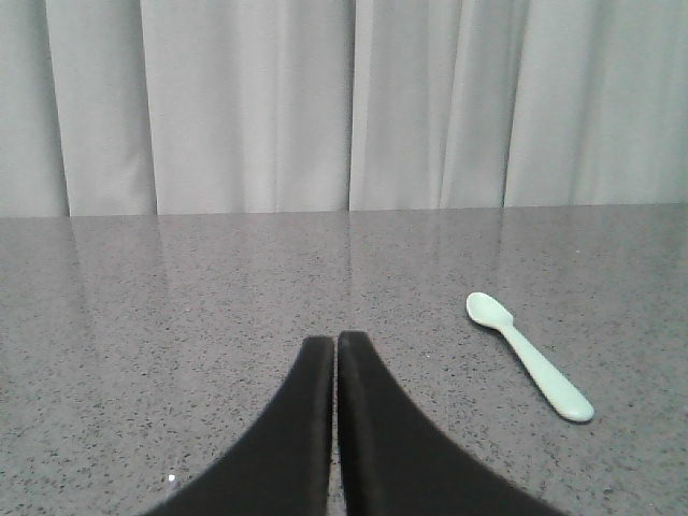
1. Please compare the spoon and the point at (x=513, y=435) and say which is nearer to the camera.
the point at (x=513, y=435)
